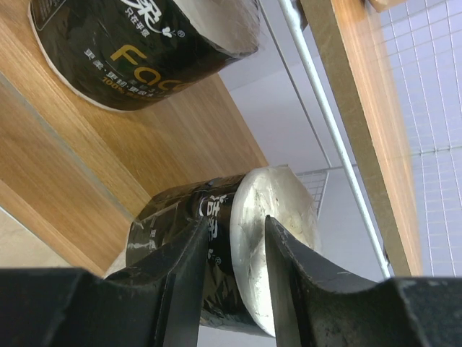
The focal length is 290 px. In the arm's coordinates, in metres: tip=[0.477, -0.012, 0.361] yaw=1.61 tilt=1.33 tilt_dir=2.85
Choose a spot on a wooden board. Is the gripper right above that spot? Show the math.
Wooden board: pixel (87, 165)
Going straight down, the gripper lands at: (166, 220)
Error right in the picture ≈ -0.036 m
Error up in the picture ≈ 0.034 m
Picture right, in the arm's axes = (cos(yaw), sin(yaw)) = (cos(1.61), sin(1.61)) = (-0.039, 0.999)
Picture up, in the arm's axes = (-sin(yaw), cos(yaw)) = (-0.999, -0.039)
Move = error right * picture right + error up * picture up = -0.036 * (-0.039, 0.999) + 0.034 * (-0.999, -0.039) = (-0.033, -0.037) m
Target = tip + move = (0.477, -0.012) + (-0.033, -0.037) = (0.444, -0.049) m
Length of the move = sqrt((-0.033)^2 + (-0.037)^2) = 0.050 m
Lined up (within 0.02 m)? 0.050 >= 0.02, so no
